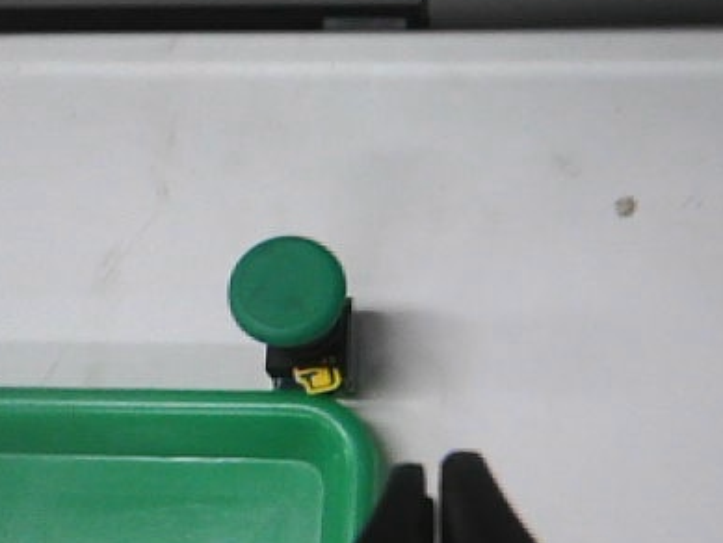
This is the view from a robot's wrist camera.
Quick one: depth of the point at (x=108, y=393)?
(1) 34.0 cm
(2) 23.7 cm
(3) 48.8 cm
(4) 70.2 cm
1
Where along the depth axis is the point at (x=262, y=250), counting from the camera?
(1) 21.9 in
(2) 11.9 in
2
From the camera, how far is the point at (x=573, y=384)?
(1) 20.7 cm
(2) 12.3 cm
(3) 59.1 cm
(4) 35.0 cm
4
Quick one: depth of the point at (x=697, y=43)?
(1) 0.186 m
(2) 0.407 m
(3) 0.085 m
2
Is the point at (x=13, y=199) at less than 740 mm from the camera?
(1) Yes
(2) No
1
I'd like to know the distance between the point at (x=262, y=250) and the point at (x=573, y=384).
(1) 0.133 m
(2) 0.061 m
1
